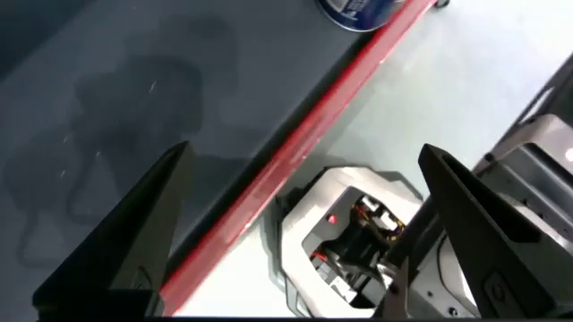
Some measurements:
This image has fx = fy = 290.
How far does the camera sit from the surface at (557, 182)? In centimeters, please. ~35.3 centimeters
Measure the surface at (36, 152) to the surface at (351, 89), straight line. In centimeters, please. ~21.0 centimeters
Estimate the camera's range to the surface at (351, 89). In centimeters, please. ~22.7 centimeters
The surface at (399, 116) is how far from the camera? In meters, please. ~1.303 meters
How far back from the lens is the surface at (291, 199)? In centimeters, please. ~100.9 centimeters
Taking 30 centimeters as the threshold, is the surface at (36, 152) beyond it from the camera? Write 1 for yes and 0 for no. 0
